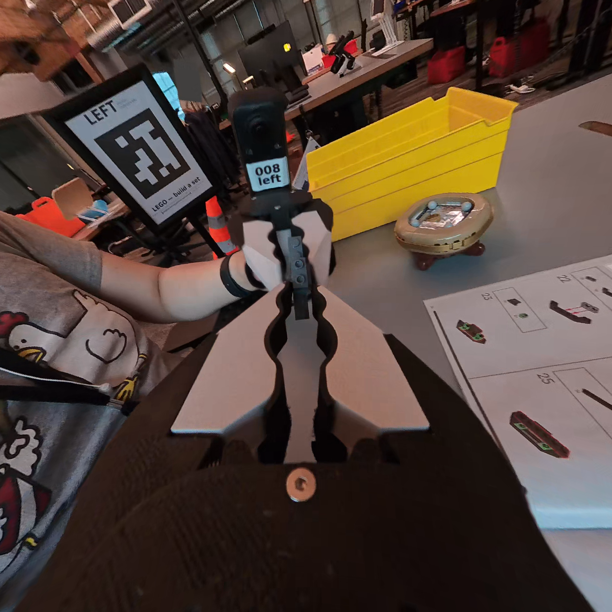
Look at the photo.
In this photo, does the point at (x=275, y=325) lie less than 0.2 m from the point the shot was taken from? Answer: yes
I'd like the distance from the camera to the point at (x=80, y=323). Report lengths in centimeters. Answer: 31.6 cm
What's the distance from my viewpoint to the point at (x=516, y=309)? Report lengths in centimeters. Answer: 24.1 cm
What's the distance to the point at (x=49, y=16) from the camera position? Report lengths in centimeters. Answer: 460.2 cm
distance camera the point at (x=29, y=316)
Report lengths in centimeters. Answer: 28.1 cm
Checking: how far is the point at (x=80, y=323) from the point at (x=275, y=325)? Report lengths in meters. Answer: 0.342 m
